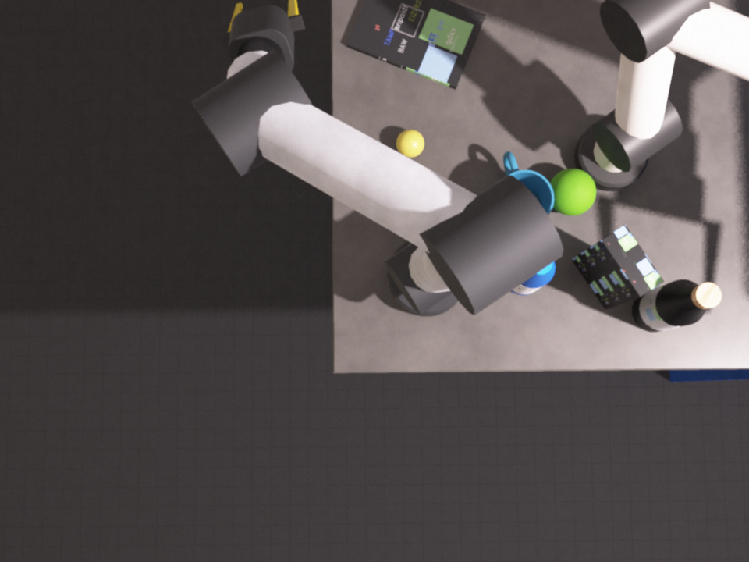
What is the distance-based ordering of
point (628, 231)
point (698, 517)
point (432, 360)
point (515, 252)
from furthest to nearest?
point (698, 517) → point (432, 360) → point (628, 231) → point (515, 252)

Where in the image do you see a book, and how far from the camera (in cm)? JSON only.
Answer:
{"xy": [418, 36], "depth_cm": 141.7}

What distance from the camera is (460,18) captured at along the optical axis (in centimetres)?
142.1

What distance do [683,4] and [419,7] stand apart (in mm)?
511

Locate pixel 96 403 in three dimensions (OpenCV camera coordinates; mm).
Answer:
(-661, 290, 2300)

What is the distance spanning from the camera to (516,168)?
1.336 m

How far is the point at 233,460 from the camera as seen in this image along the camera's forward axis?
2.286 meters

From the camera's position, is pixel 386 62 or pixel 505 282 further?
pixel 386 62

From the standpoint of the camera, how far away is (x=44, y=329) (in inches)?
91.32

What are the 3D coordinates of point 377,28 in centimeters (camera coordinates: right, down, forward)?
(0.4, -37.0, 141.9)

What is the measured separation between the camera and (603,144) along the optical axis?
127.3 cm

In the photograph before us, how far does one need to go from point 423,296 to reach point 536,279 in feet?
0.495

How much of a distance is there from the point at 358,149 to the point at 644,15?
0.350 meters

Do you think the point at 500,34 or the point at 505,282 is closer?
the point at 505,282

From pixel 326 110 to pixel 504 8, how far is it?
0.999 m

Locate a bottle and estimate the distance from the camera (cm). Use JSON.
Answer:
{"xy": [674, 305], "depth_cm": 122.1}

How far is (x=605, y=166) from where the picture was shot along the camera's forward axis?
4.457ft

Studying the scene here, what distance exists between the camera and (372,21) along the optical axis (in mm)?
1420

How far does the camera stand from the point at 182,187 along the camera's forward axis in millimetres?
2360
